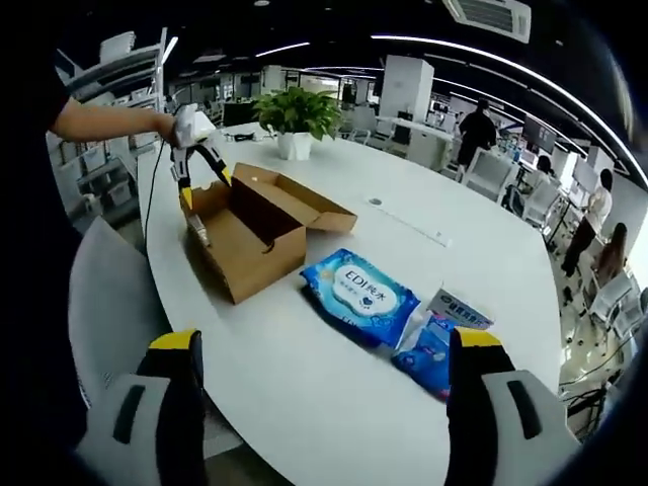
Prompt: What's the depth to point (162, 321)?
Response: 28.3 centimeters

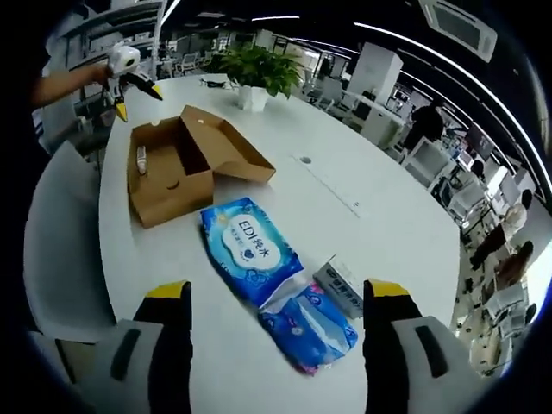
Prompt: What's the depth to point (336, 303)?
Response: 27.4 centimeters

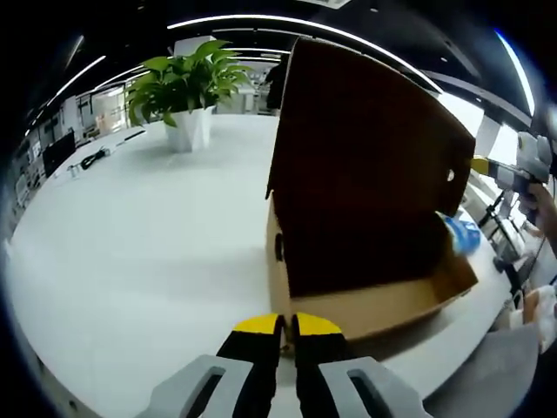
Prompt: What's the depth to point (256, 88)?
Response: 245.2 centimeters

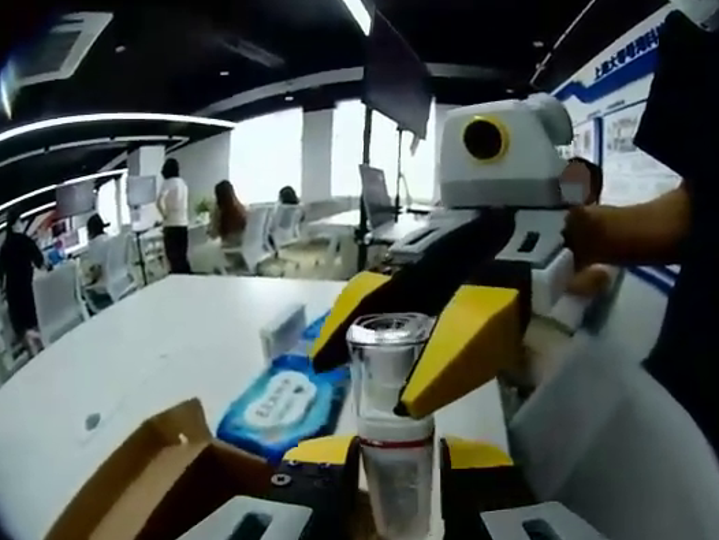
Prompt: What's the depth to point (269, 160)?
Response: 460.6 centimeters

